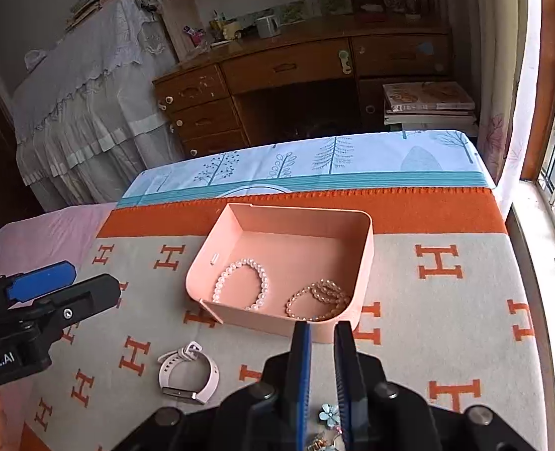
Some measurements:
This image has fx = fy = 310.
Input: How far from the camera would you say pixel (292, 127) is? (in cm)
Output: Roughly 147.0 cm from the viewpoint.
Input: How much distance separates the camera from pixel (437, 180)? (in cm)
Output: Somewhere near 36.5 cm.
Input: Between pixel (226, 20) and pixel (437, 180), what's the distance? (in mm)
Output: I'd say 1508 mm.
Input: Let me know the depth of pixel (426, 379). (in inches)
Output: 8.3 in or so.
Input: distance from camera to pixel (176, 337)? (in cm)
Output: That's 32.2 cm.
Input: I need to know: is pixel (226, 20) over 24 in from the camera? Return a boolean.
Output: true
